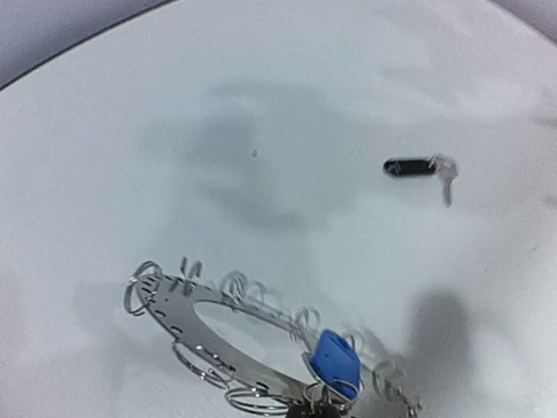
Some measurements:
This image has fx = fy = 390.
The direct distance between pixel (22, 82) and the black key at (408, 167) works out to 45.6 centimetres.
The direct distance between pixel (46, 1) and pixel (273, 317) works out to 45.1 centimetres.
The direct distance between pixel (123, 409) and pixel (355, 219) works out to 22.7 centimetres.
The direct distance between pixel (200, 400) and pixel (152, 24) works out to 44.6 centimetres.
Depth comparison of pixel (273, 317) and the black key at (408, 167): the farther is the black key at (408, 167).
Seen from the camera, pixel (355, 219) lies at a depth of 31.6 centimetres.
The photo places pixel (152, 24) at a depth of 46.3 centimetres.
